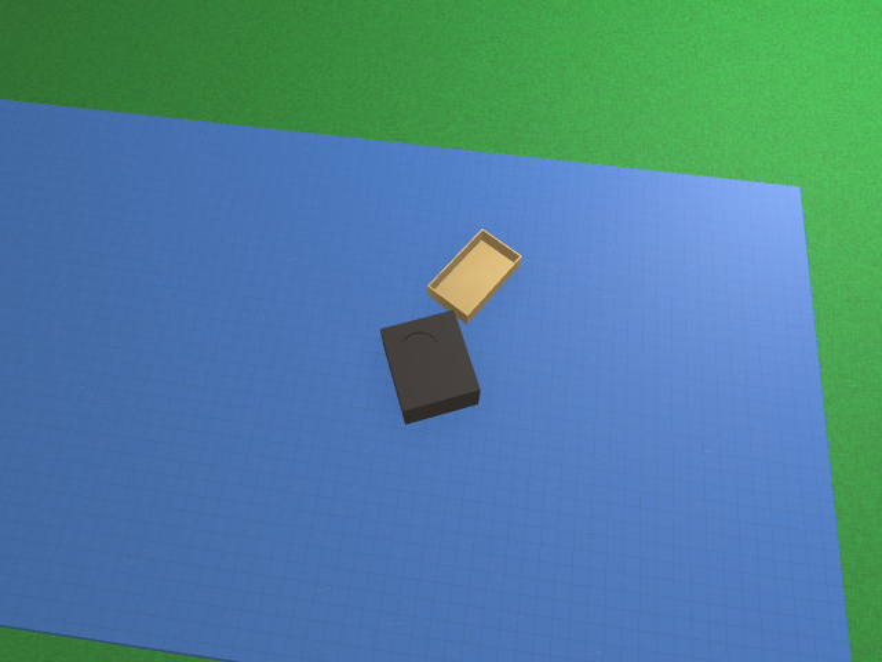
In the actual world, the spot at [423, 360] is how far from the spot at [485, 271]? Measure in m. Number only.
0.15
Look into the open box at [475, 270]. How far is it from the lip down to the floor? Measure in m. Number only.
0.02
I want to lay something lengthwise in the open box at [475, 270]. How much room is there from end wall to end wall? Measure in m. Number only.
0.09
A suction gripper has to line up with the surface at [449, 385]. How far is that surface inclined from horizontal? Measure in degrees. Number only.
0
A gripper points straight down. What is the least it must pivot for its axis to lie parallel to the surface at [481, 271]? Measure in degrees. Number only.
90
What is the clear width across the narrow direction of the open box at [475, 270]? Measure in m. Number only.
0.05
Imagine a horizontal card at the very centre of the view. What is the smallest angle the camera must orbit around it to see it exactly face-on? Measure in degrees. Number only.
24
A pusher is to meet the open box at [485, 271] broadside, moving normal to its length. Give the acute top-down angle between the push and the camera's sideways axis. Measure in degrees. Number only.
40
